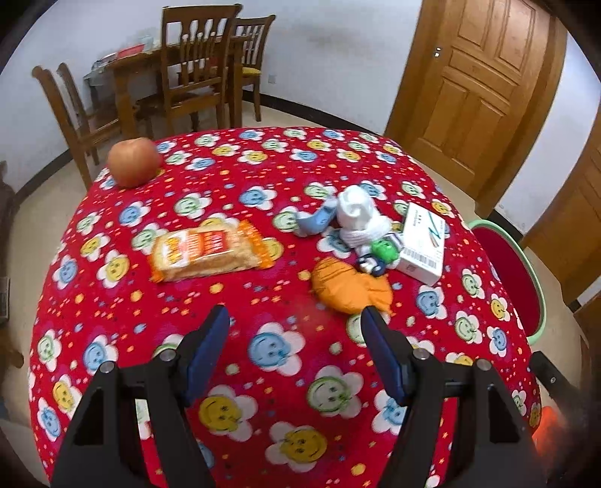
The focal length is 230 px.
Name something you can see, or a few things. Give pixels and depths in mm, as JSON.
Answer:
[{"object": "crumpled white tissue", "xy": [357, 214], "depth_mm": 184}, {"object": "red flowered tablecloth", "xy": [263, 300], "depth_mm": 172}, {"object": "orange wrapper", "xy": [348, 287], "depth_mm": 155}, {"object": "small green-and-white wrapper", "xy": [378, 257], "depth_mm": 180}, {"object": "apple", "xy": [133, 161], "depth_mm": 218}, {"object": "white box", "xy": [423, 244], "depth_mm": 203}]

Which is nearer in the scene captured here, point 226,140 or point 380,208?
point 380,208

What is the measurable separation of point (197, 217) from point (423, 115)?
182.2 cm

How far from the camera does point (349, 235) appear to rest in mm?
201

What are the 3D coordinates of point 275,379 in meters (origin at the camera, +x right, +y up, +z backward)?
(-0.015, -0.088, -0.137)

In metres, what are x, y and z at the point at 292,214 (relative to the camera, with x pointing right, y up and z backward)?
(-0.005, 0.035, -0.233)

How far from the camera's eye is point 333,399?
0.422ft

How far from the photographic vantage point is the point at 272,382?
0.135m

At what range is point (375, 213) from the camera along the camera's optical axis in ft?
0.655

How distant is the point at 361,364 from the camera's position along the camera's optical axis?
0.146 meters

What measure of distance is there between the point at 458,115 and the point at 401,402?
1.869 metres

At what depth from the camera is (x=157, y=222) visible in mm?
208

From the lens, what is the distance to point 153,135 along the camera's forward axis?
116.4 centimetres

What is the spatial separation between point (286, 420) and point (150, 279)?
0.508 ft

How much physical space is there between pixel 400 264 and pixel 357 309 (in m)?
0.078

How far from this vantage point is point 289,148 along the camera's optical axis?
0.321 m

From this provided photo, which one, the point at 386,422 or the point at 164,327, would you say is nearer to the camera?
the point at 386,422

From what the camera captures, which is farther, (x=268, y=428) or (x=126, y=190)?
(x=126, y=190)
